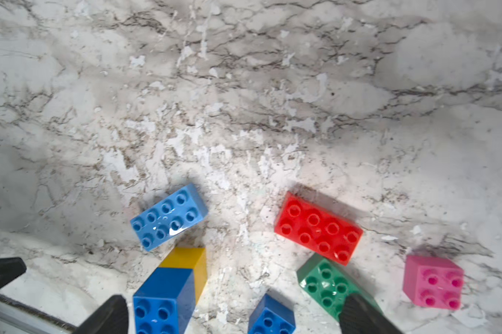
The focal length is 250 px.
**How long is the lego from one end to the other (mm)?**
65 mm

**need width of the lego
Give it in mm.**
33 mm

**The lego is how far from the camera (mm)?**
202 mm

